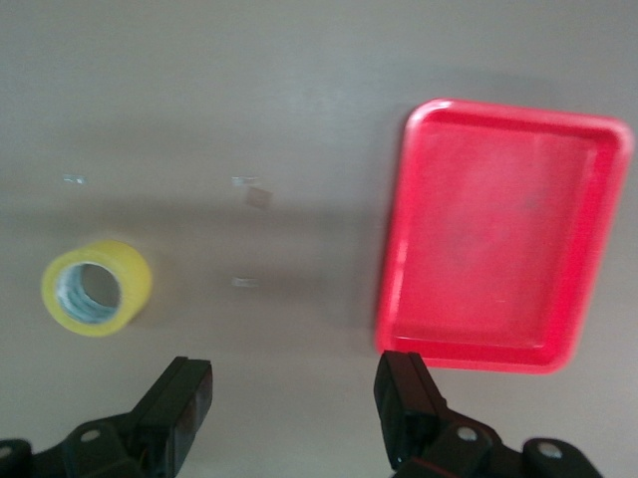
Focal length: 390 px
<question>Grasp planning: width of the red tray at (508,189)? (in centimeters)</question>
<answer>26.5</answer>
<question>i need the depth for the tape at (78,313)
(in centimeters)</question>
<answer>47.2</answer>
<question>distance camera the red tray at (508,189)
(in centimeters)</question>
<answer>48.0</answer>
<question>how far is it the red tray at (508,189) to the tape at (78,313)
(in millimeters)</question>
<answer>556</answer>
